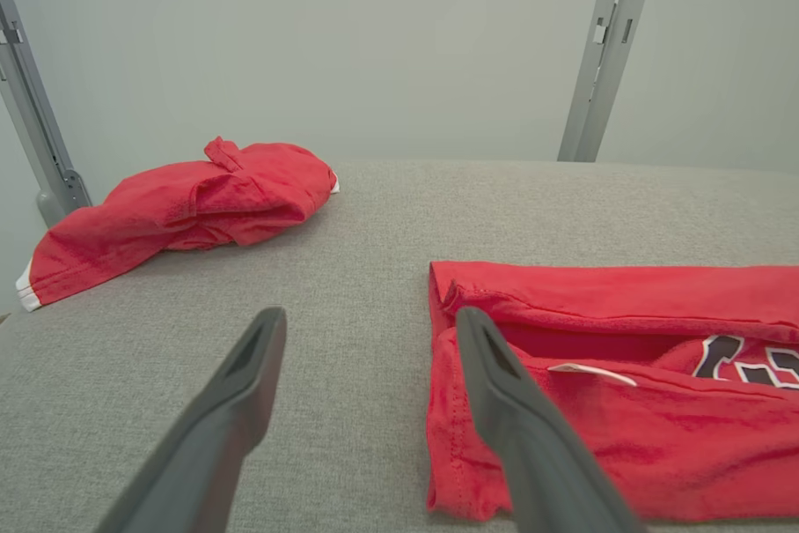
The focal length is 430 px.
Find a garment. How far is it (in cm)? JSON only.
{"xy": [197, 204], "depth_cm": 29.6}
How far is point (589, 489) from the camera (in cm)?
6.3
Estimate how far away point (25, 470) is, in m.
0.211
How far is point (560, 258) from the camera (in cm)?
31.9
